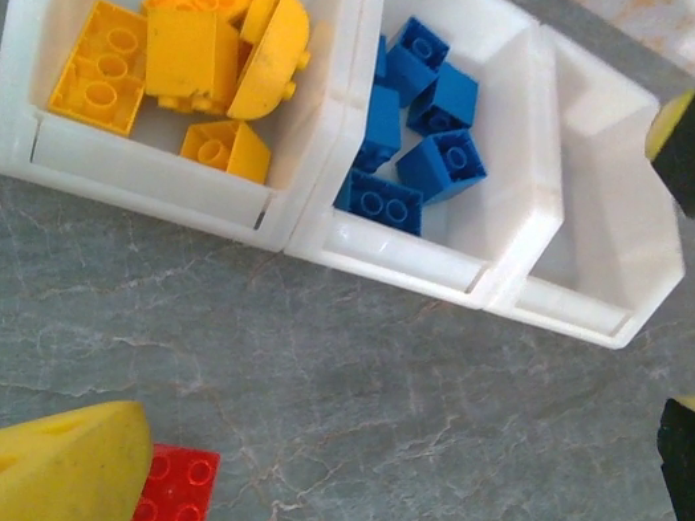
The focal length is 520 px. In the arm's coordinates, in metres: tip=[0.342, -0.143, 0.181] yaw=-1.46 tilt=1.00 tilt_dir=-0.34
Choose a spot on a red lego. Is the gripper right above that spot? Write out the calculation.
Red lego: pixel (169, 517)
Spot straight below the gripper: (198, 443)
Error right in the picture: about -0.008 m
Error up in the picture: about -0.026 m
Picture right, in the arm's axes = (cos(yaw), sin(yaw)) = (cos(-1.46), sin(-1.46)) = (0.111, -0.994)
Picture up, in the arm's axes = (-sin(yaw), cos(yaw)) = (0.994, 0.111)
Move = error right * picture right + error up * picture up = -0.008 * (0.111, -0.994) + (-0.026) * (0.994, 0.111) = (-0.027, 0.005) m
Goal = tip + move = (0.342, -0.143) + (-0.027, 0.005) = (0.315, -0.138) m
Distance to move = sqrt((-0.027)^2 + 0.005^2) = 0.027 m
Lined up (within 0.02 m)? 0.027 >= 0.02, so no
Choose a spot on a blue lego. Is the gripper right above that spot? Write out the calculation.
Blue lego: pixel (446, 106)
Spot straight below the gripper: (198, 443)
Error right in the picture: about 0.117 m
Error up in the picture: about 0.196 m
Picture right, in the arm's axes = (cos(yaw), sin(yaw)) = (cos(-1.46), sin(-1.46)) = (0.111, -0.994)
Picture up, in the arm's axes = (-sin(yaw), cos(yaw)) = (0.994, 0.111)
Move = error right * picture right + error up * picture up = 0.117 * (0.111, -0.994) + 0.196 * (0.994, 0.111) = (0.208, -0.095) m
Goal = tip + move = (0.342, -0.143) + (0.208, -0.095) = (0.550, -0.238) m
Distance to move = sqrt(0.208^2 + (-0.095)^2) = 0.229 m
Lined up (within 0.02 m)? 0.229 >= 0.02, so no
